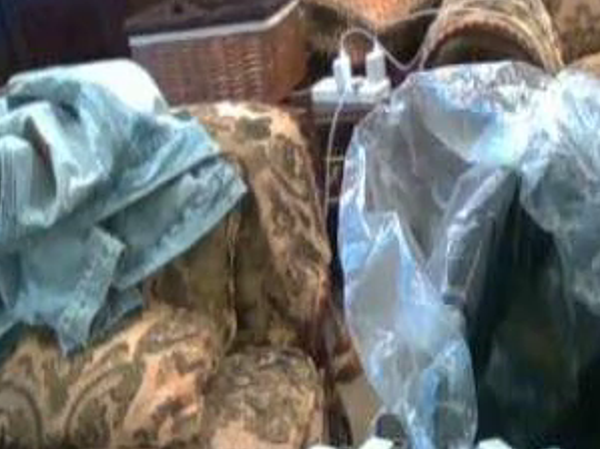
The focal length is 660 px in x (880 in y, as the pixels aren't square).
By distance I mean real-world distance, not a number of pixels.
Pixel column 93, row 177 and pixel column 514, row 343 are 89.1 centimeters apart.
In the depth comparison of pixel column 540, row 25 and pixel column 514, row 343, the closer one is pixel column 514, row 343.
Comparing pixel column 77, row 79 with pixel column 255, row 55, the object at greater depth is pixel column 255, row 55.
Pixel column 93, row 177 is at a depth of 99.9 centimeters.
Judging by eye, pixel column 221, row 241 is 107.3 centimeters from the camera.
